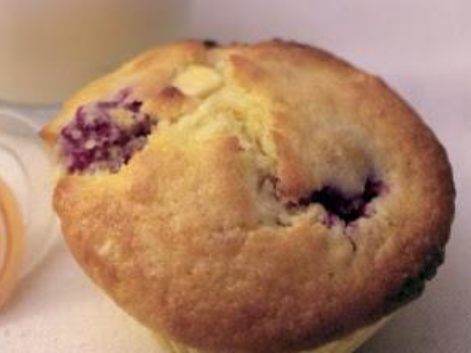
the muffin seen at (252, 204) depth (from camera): 14.3 in
